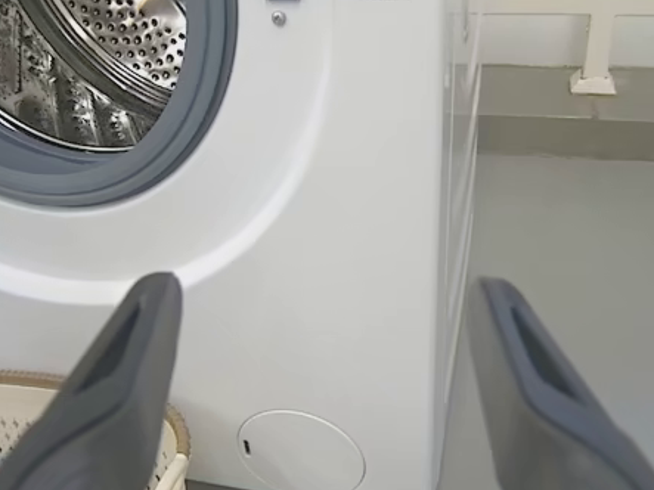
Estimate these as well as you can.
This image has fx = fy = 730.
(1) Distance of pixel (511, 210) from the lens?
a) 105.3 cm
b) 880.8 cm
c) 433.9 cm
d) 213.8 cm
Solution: a) 105.3 cm
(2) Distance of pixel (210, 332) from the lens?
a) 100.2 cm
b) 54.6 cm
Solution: b) 54.6 cm
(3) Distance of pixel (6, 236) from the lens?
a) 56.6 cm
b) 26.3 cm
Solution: a) 56.6 cm
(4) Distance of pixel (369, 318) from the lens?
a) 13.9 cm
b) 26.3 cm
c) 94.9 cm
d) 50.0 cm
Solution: d) 50.0 cm
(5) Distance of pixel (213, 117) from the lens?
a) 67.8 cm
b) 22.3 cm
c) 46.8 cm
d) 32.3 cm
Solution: c) 46.8 cm
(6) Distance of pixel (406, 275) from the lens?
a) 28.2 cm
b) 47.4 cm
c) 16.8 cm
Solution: b) 47.4 cm
